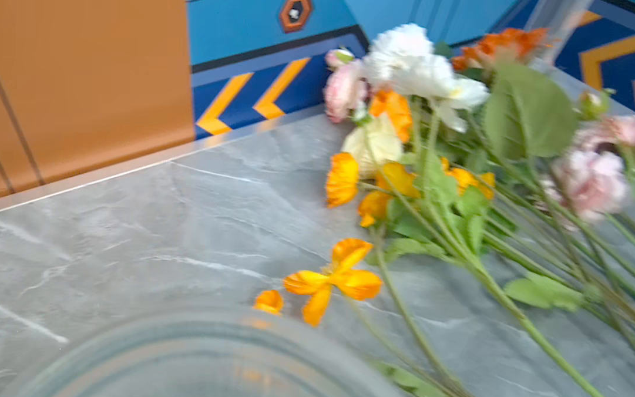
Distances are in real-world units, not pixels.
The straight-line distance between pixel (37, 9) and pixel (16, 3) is 17mm.
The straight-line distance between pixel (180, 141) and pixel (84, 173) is 132mm.
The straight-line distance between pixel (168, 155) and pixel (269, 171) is 126mm.
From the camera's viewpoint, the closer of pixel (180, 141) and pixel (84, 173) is pixel (84, 173).
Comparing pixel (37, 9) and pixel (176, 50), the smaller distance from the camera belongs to pixel (37, 9).
